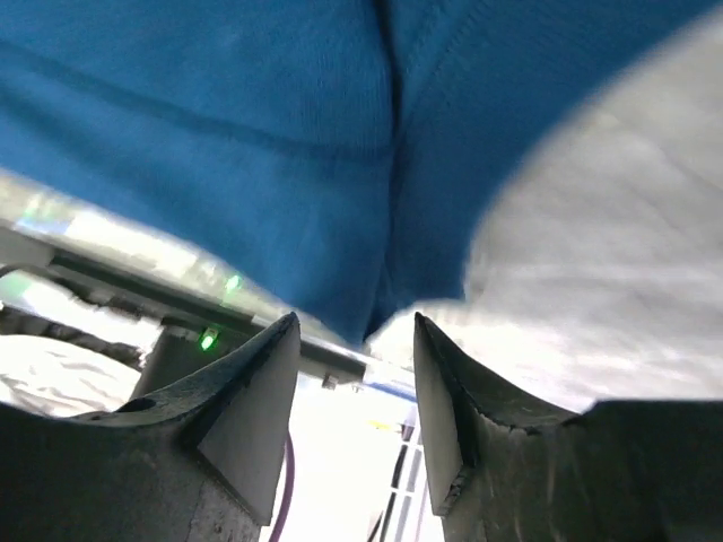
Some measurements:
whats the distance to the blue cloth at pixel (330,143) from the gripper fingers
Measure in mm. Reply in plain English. 75 mm away.
